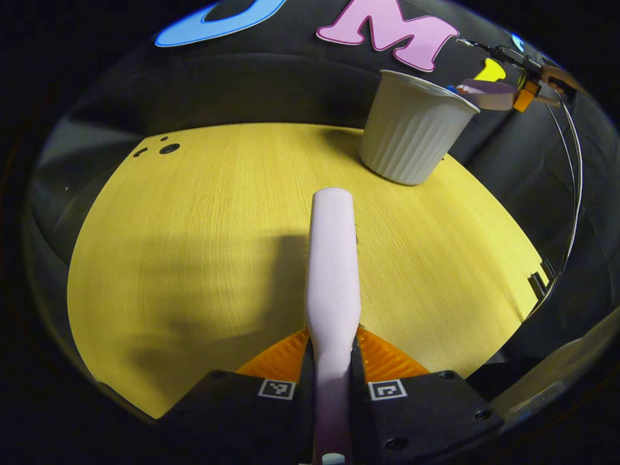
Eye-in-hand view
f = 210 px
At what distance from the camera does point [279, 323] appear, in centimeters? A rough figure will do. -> I'd estimate 20 cm.
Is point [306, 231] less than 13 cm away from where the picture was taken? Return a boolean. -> False
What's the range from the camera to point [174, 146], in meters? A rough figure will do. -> Approximately 0.39 m.
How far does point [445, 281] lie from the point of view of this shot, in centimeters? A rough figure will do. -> The camera is 25 cm from point [445, 281].
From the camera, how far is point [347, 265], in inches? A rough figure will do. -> 5 in.
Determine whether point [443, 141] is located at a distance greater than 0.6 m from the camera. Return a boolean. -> False
